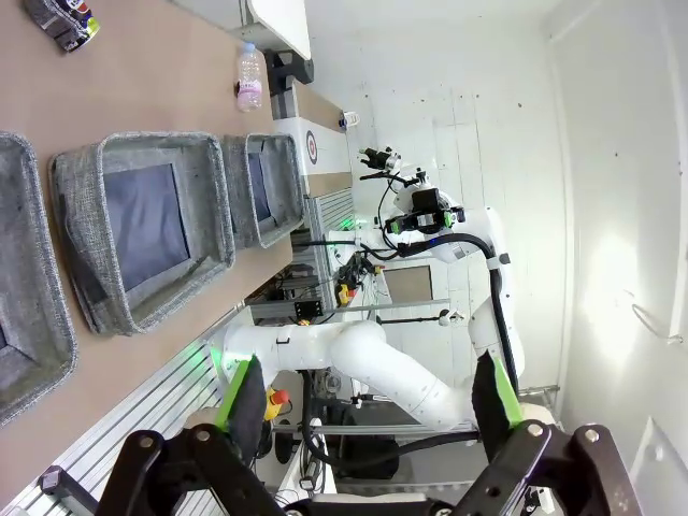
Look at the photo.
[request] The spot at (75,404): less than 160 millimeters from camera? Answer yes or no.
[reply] no
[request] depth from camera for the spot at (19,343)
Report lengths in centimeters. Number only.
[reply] 27.6
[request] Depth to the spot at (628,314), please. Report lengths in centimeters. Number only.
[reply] 222.8
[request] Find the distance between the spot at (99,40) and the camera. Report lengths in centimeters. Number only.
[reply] 39.1
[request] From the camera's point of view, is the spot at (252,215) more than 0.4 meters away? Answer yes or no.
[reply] yes
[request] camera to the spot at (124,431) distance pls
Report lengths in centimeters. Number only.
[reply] 56.8
